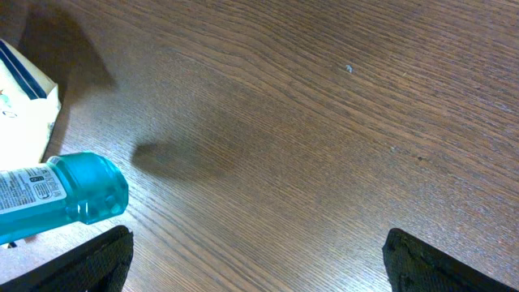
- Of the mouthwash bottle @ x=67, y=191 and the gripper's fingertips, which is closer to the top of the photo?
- the mouthwash bottle @ x=67, y=191
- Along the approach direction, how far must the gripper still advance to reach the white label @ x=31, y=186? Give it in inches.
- 2.6 inches
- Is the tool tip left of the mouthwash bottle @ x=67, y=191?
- no
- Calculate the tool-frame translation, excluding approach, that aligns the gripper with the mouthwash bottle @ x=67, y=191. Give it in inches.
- left by 5.0 inches / down by 1.1 inches
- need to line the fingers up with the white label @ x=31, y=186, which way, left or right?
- left
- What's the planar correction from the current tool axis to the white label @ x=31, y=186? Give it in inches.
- left by 5.6 inches / down by 0.8 inches
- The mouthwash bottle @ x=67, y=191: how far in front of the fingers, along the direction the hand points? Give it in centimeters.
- 7.2 centimeters
